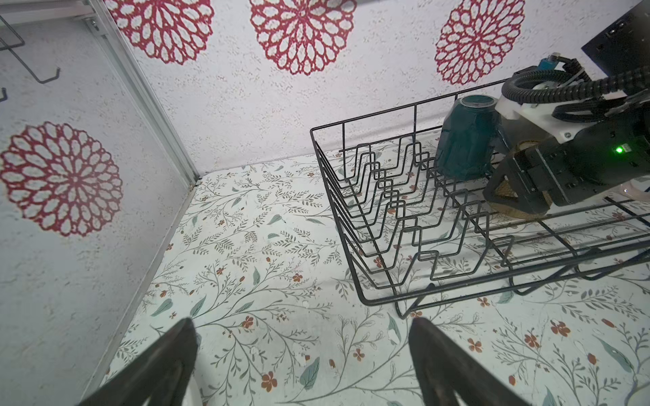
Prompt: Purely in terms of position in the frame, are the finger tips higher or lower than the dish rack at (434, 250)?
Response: lower

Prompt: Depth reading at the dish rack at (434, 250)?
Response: 33.3 cm

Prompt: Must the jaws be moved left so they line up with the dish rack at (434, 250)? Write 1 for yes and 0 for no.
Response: 0

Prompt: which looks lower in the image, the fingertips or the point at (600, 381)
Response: the point at (600, 381)

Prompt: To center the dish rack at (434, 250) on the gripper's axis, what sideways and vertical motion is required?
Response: right: 18.4 cm; down: 12.3 cm

